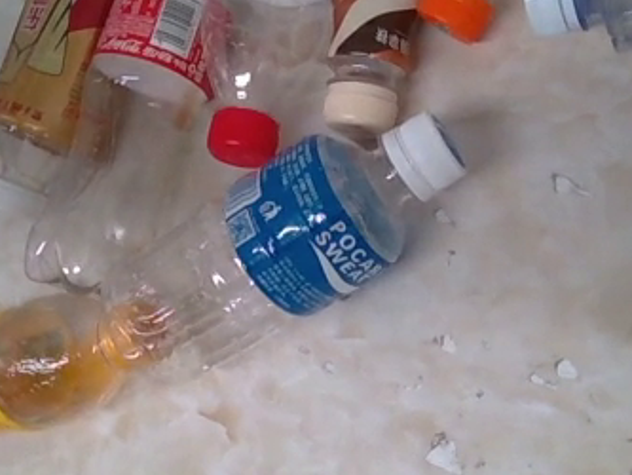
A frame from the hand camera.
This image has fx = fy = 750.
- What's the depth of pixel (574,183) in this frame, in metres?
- 0.290 m.
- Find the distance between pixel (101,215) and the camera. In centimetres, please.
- 42.6 cm.
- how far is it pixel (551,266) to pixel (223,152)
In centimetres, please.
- 15.1 cm.
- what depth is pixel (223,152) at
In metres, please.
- 0.339 m.
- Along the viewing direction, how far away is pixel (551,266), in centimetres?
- 28.6 cm.
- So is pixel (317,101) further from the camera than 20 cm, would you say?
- Yep.
